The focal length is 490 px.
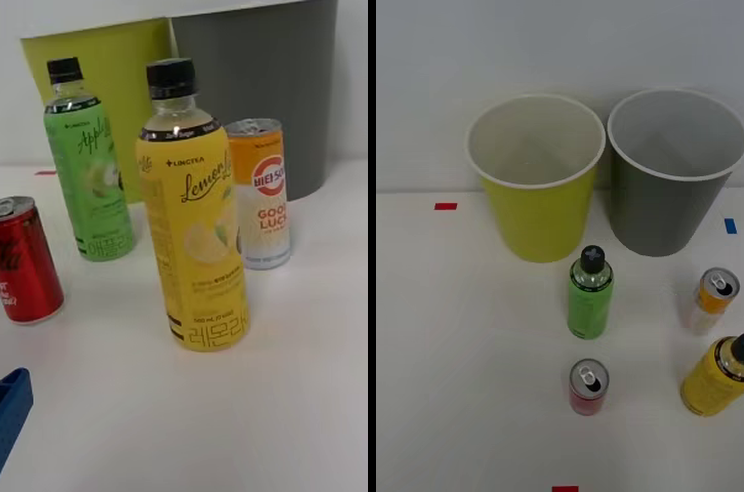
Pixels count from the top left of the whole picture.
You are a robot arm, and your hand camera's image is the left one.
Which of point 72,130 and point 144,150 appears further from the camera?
point 72,130

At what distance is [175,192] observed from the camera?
0.31 meters

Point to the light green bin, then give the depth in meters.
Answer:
[106, 77], 0.584 meters

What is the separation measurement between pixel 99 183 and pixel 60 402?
22.7 cm

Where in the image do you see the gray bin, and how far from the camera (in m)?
(267,82), 0.524 m

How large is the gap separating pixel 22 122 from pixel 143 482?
76.2cm

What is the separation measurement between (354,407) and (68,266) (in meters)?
0.34

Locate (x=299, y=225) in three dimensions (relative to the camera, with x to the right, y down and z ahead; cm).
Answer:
(13.0, -2.3, 53.8)

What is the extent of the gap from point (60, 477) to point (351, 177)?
513mm

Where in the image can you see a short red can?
[19, 257]

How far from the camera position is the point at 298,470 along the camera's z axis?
0.27 m

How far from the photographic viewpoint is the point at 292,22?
491 millimetres

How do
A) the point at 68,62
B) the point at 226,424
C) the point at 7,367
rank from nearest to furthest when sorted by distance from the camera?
1. the point at 226,424
2. the point at 7,367
3. the point at 68,62

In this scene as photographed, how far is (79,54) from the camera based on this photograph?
0.57 metres

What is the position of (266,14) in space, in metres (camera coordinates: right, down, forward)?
(0.083, -0.236, 0.482)

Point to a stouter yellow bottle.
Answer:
[194,213]

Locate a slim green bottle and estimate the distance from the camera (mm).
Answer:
(87, 162), 480 mm

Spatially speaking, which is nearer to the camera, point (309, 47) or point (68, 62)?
point (68, 62)

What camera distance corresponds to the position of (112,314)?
43.6 cm

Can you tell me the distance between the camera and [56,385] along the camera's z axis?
36.5cm

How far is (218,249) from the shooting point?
0.33 m

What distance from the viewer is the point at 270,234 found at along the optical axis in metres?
0.45
